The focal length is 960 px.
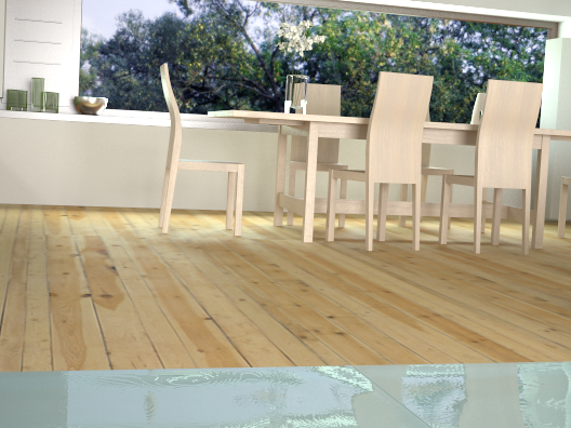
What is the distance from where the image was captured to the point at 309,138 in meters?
5.64

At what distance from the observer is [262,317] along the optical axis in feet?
11.0

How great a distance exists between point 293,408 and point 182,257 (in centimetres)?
257

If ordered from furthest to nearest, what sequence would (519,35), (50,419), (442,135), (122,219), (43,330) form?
(519,35), (122,219), (442,135), (43,330), (50,419)

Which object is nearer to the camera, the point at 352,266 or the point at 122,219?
the point at 352,266

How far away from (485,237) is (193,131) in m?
2.44

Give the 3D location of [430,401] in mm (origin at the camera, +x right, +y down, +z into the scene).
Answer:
(363, 467, 2381)

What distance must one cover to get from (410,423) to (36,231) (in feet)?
12.4

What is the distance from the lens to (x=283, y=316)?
3397 mm

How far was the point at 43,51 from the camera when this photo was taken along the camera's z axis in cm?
755

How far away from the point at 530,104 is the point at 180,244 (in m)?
2.19

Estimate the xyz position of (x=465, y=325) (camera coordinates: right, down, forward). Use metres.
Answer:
(0.64, 0.40, 3.38)

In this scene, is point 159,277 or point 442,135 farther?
point 442,135

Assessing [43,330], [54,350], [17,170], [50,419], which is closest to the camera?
[50,419]

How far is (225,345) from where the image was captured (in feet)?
9.51

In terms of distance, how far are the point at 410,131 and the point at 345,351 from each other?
2.85 m

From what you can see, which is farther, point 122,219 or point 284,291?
point 122,219

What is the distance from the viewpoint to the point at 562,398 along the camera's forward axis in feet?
8.09

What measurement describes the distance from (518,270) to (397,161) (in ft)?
3.33

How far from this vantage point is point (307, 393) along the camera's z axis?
2.40 metres

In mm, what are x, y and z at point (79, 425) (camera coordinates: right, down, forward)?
(-439, 452, 2077)

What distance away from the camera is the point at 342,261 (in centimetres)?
495

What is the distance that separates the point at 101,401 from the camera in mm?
2259
